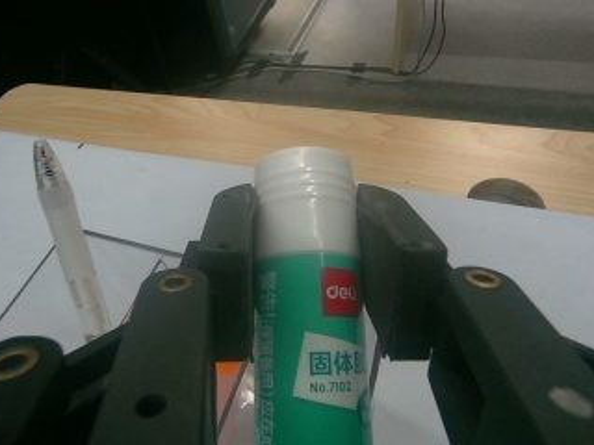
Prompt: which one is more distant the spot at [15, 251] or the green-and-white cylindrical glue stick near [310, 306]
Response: The spot at [15, 251].

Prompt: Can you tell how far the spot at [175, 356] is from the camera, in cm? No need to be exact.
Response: ~6 centimetres.

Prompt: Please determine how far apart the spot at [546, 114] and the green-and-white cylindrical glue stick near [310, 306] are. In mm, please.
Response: ~1468 millimetres.

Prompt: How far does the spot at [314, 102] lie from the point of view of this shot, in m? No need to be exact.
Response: ~1.44 metres.

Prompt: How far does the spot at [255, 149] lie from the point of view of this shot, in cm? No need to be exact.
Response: ~35 centimetres.

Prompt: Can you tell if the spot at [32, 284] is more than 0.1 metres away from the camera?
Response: Yep.

